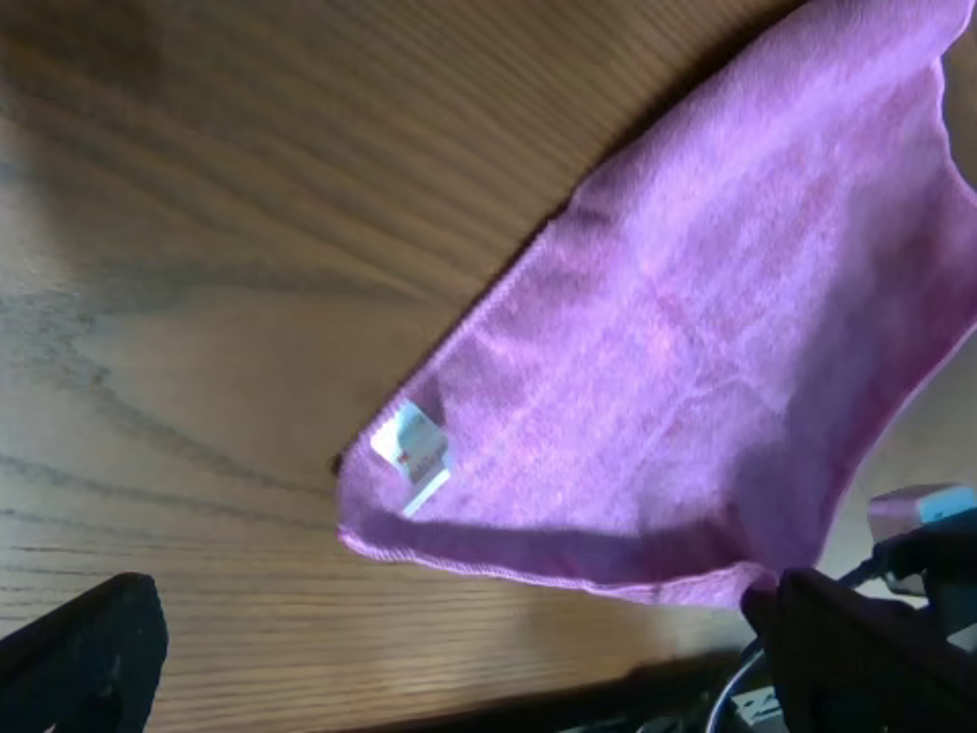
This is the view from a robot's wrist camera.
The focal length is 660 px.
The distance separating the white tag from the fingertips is 13.6 cm.
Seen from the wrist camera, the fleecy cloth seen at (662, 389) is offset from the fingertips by 9.0 cm right.
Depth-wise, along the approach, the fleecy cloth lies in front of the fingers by 17.9 cm.
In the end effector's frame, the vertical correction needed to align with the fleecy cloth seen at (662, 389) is 6.1 cm down.
